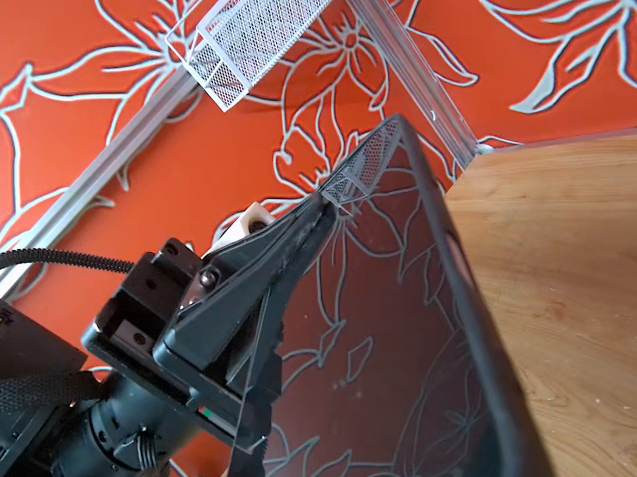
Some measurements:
- Could you estimate how far the surface at <560, 256> is from the camera, in cm? Answer in JSON.
- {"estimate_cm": 46.3}
- What is the true 3D distance from the surface at <573, 90> to the surface at <292, 282>, in cm? Answer in JSON.
- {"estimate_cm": 58.0}
- The surface at <560, 256> and the surface at <584, 3>: distance, in cm? Answer in JSON.
- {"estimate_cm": 26.8}
- How far off is the surface at <205, 89> from whoever took this picture, in cm? Answer in JSON.
- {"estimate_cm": 59.7}
- Do you think the surface at <621, 300> or the surface at <292, 282> is closer to the camera? Answer in JSON.
- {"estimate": "surface at <292, 282>"}
- Estimate depth: the surface at <584, 3>. (in cm) Answer in JSON.
- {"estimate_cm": 49.4}
